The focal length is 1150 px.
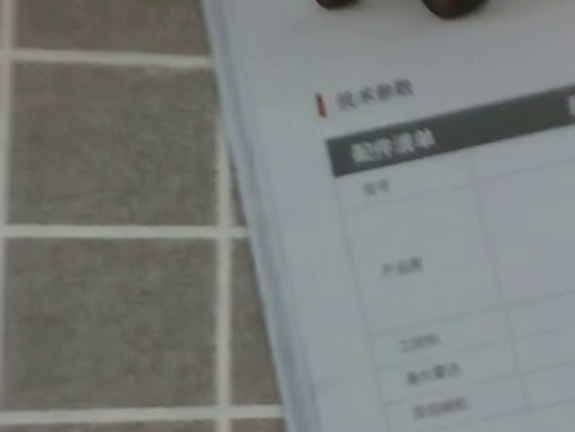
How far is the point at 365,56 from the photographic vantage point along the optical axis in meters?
0.297

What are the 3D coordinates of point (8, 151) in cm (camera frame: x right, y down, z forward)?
(-6.4, -1.5, 26.6)

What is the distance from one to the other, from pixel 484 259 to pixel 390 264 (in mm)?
24

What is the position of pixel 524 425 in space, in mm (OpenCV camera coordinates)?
(56, 50, 275)

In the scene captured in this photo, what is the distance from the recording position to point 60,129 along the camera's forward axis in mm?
271

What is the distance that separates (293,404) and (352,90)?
8.1cm

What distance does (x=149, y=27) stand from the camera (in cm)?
28.5

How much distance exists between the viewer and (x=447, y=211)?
0.289 meters

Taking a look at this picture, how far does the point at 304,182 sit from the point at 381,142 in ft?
0.075

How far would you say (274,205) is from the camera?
278 mm

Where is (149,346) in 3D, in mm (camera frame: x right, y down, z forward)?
(-31, 30, 260)

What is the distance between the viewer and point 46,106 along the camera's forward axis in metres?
0.272

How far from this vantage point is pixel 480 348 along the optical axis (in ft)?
0.919

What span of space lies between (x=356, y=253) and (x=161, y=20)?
0.074 meters

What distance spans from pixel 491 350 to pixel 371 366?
3.1 cm

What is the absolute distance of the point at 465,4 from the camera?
0.998ft

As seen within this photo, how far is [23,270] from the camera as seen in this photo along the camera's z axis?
0.846 ft

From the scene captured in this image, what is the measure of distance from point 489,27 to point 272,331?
10.1 centimetres
